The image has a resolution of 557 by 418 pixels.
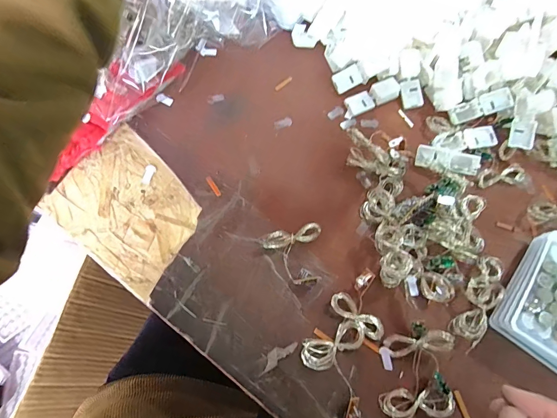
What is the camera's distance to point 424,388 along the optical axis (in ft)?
0.901

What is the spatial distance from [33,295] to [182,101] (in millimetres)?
488

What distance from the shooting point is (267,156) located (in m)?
0.331

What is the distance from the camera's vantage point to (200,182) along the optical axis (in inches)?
12.54

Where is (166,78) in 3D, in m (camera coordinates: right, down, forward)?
(-0.114, -0.132, 0.343)

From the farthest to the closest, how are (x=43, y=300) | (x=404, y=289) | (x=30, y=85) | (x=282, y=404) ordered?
(x=43, y=300)
(x=404, y=289)
(x=282, y=404)
(x=30, y=85)

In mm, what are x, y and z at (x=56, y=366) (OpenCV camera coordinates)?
(-313, 222, 472)

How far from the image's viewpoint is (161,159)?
1.065 feet

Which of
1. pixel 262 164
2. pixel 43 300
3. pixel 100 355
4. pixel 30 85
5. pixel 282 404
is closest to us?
pixel 30 85

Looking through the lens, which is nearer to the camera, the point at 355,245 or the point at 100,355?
the point at 355,245

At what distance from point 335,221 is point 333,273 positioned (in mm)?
47

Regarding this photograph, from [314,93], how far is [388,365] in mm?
260

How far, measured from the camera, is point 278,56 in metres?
0.367

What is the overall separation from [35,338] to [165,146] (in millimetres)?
484

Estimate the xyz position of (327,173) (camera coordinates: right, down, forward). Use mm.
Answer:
(46, -34, 329)

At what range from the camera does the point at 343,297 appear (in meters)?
0.291

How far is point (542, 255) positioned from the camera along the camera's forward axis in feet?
0.944

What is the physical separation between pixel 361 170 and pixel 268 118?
10.5cm

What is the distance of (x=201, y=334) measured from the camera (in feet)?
0.915

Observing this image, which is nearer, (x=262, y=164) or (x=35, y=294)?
(x=262, y=164)

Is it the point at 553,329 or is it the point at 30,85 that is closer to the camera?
the point at 30,85

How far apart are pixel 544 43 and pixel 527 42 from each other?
0.53 inches

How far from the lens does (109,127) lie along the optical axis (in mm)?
325
